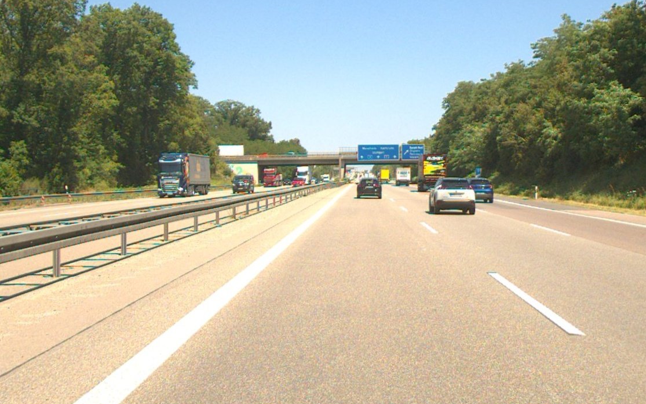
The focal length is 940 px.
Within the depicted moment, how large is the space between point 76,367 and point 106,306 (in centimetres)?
340

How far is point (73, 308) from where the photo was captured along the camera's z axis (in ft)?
35.9

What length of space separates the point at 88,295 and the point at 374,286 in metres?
3.89

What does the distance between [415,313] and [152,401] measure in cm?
470

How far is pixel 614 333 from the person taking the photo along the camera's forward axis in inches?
365

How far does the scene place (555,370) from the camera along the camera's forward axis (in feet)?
24.7

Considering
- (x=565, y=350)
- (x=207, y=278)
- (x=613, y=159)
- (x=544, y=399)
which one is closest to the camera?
(x=544, y=399)

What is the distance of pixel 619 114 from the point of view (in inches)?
2559

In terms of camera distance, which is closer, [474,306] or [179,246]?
[474,306]

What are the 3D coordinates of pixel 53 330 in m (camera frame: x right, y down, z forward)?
(-2.65, 1.20, 9.45)

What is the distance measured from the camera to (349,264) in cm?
1667

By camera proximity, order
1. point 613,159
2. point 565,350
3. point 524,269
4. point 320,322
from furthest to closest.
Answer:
point 613,159, point 524,269, point 320,322, point 565,350

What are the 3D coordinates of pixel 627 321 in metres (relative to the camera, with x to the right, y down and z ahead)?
(3.33, 1.24, 10.09)

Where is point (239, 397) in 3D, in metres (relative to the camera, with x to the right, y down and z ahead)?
(-0.57, 1.28, 6.54)

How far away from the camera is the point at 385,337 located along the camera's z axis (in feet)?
29.5

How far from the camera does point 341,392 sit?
6.69m

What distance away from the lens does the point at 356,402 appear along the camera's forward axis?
21.2 ft

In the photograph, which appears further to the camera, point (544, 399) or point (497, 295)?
point (497, 295)

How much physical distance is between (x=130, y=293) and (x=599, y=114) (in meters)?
59.1

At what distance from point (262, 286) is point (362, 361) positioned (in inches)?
220

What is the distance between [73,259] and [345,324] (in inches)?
343

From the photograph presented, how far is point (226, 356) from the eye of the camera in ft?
26.6
